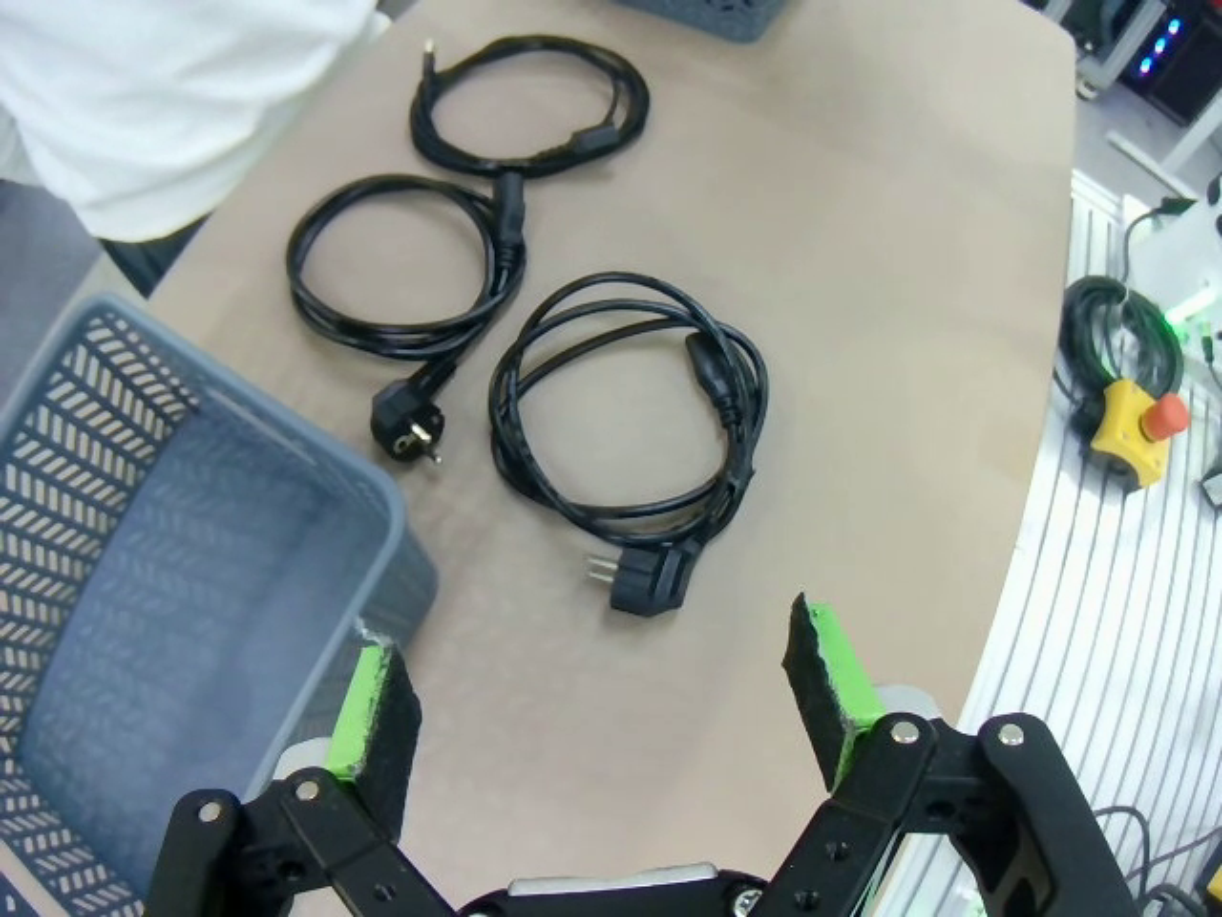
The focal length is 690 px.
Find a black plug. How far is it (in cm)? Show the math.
Location: (646, 581)
Endpoints: (643, 548), (654, 616)
Size in pixels = √((654 - 643)² + (616 - 548)²) = 69 px
Physical size ≈ 3.4 cm
Distance = focal length × physical size / size in pixels = 690 × 3.4 / 69 = 34.0 cm
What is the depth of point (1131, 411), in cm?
52.1
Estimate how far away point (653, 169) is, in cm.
45.4
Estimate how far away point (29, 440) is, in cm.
26.3
